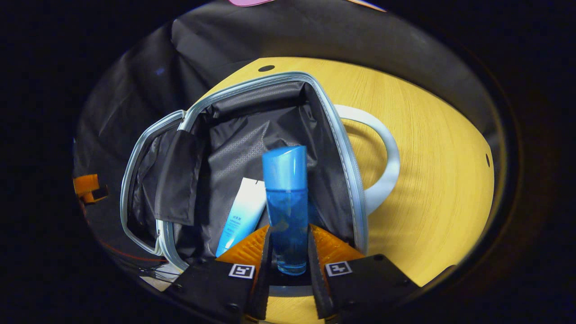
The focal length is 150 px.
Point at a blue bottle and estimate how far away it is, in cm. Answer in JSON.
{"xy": [285, 202], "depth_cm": 10.5}
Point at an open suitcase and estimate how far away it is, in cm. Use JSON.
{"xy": [342, 135], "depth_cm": 12.9}
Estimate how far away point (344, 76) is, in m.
0.304
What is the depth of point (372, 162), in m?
0.208
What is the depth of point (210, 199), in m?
0.208
